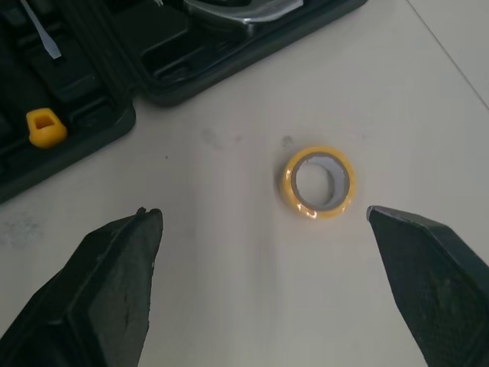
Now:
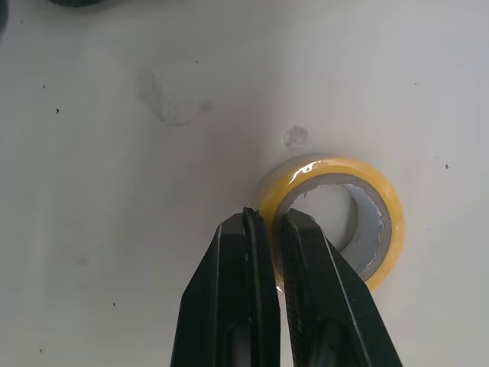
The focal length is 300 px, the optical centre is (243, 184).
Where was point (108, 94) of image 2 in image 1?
[191, 143]
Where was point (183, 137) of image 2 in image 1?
[232, 155]
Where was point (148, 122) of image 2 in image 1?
[213, 152]
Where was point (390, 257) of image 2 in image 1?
[353, 183]
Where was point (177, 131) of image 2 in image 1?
[228, 152]
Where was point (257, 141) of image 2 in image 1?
[269, 147]
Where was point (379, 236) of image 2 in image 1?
[343, 174]
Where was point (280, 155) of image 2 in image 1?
[282, 151]
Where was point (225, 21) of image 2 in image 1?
[237, 98]
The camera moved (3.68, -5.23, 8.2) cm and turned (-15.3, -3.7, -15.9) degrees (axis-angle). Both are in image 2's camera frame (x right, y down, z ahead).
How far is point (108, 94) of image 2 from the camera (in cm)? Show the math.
In image 1: (191, 143)
Lens distortion: small
Corrected for the turn = (191, 143) rotated by (15.3, 3.7, 15.9) degrees = (233, 47)
Disparity in x = 233 - 108 = 125 px
Pixels from centre = 233 - 243 = -10 px
Depth = (focal length * move right - pixels from centre * move ahead) / disparity = (300 * 3.68 - (-10) * 8.2) / 125 = (1104 - (-82)) / 125 = 1186 / 125 = 9.5 cm
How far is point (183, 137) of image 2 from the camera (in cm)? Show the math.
In image 1: (232, 155)
Lens distortion: small
Corrected for the turn = (232, 155) rotated by (15.3, 3.7, 15.9) degrees = (272, 72)
Disparity in x = 272 - 183 = 89 px
Pixels from centre = 272 - 243 = 29 px
Depth = (focal length * move right - pixels from centre * move ahead) / disparity = (300 * 3.68 - 29 * 8.2) / 89 = (1104 - 237.8) / 89 = 866.2 / 89 = 9.7 cm
